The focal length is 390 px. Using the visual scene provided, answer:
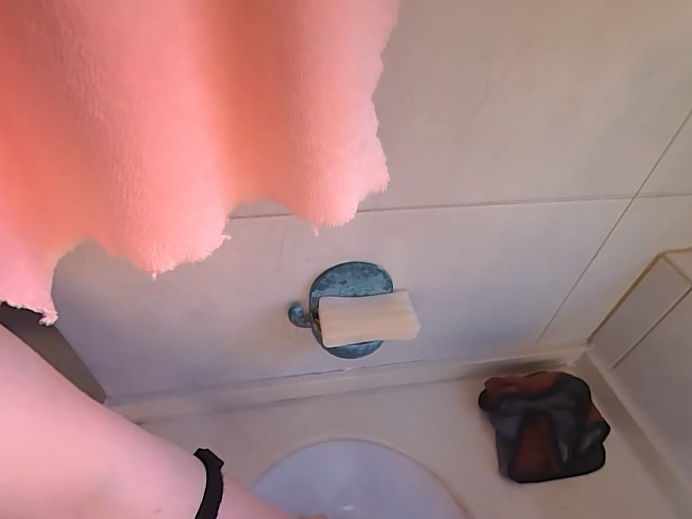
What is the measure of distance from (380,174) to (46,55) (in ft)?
0.522

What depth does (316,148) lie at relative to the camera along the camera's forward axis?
185mm

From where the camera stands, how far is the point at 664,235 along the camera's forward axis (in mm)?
436

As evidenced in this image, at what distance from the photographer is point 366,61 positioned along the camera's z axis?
182 mm

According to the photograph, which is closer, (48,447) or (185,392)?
(48,447)

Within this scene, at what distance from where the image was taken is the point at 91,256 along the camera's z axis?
0.332 metres

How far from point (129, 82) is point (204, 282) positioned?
0.257 m

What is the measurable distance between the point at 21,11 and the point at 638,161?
1.486ft

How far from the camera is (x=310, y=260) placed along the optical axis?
0.389m

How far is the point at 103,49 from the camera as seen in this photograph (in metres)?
0.142

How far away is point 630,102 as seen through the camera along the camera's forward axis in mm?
319

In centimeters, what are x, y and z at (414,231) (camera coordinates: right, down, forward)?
(6.8, -2.7, 38.0)

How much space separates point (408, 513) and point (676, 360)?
15.20 inches

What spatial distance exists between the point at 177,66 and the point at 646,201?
1.478 feet

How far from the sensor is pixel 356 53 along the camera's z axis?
0.544ft

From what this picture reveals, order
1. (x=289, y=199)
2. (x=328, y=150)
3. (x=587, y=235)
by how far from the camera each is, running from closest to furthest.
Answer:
(x=328, y=150) → (x=289, y=199) → (x=587, y=235)

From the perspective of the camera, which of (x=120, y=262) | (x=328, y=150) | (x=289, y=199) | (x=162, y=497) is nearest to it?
(x=328, y=150)

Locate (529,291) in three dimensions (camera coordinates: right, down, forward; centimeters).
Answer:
(23.1, 4.1, 48.5)

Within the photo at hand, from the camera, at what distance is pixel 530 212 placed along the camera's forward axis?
387mm

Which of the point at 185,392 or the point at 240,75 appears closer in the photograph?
the point at 240,75

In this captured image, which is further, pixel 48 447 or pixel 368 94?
pixel 48 447

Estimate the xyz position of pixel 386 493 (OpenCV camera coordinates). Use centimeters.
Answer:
(5.4, 31.7, 52.1)

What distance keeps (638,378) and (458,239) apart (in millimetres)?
349
